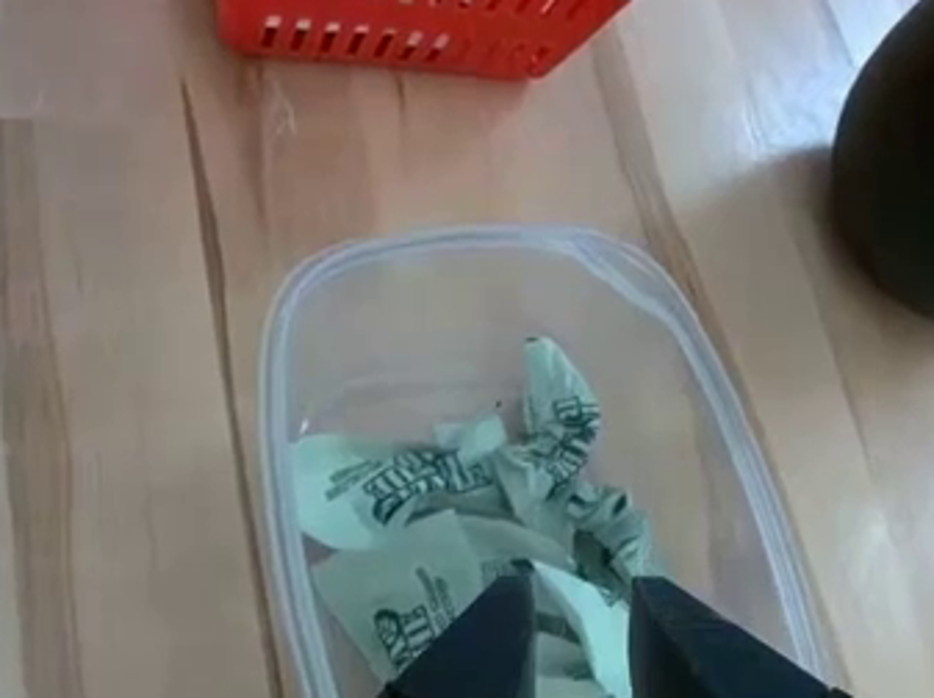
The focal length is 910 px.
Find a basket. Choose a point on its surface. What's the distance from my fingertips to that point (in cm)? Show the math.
Where the fingertips would meet: at (604, 628), depth ≈ 10.9 cm
Basket: at (494, 29), depth ≈ 22.6 cm
Ahead = object depth - fingertip depth = 22.6 - 10.9 = 11.7 cm
Right of the fingertips ≈ -1.6 cm
Down from the fingertips ≈ -13.0 cm
Straight-line distance = sqrt(ahead^2 + right^2 + down^2) = sqrt(11.7^2 + (-1.6)^2 + (-13.0)^2) = 17.6 cm
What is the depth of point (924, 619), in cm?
25.2
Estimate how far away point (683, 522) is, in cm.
23.3
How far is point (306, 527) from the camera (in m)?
0.18
